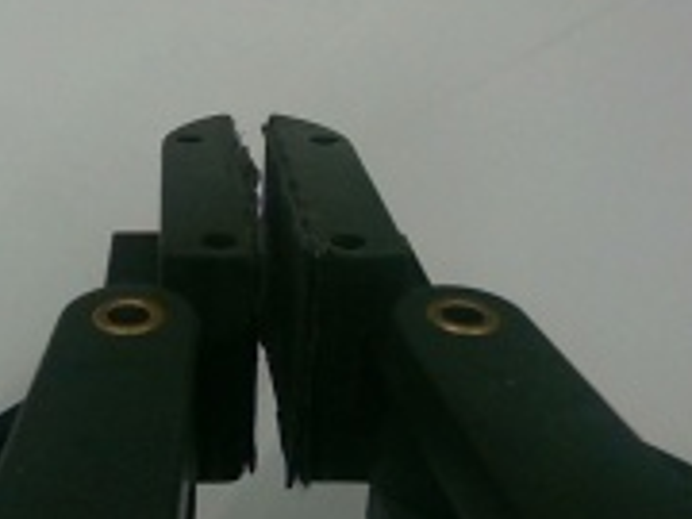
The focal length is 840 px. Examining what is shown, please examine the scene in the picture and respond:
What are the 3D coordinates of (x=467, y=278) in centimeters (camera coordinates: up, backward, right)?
(-0.3, -14.6, 2.0)

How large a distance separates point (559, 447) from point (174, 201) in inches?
1.84

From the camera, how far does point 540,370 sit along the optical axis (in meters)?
0.073

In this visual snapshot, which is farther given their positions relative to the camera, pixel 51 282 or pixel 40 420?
pixel 51 282

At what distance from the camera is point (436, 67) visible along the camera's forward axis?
0.563 ft

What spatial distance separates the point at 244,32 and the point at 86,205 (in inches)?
2.08

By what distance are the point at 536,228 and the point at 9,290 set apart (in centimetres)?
9.1

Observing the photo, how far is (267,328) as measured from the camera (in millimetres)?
96

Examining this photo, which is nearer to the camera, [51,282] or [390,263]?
[390,263]

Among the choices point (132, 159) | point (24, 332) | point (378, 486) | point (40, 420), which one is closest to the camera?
point (40, 420)

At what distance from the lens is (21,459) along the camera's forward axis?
0.058 meters

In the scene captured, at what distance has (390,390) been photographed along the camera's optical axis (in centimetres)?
7.8

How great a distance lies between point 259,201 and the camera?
0.096 meters

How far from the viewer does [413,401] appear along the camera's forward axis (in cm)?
7.3

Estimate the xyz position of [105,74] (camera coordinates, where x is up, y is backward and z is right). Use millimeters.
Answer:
(37, -160, -48)

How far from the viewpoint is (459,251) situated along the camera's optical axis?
0.488ft

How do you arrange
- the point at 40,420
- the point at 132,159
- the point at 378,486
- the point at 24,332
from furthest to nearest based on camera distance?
1. the point at 132,159
2. the point at 24,332
3. the point at 378,486
4. the point at 40,420

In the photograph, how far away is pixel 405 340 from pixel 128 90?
10.4cm

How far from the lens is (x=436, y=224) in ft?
0.496

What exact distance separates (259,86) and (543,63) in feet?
0.190

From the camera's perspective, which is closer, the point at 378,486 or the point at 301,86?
the point at 378,486

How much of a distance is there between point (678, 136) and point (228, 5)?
9.2 cm

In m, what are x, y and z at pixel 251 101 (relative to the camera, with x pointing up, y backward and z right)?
(0.031, -0.161, -0.019)
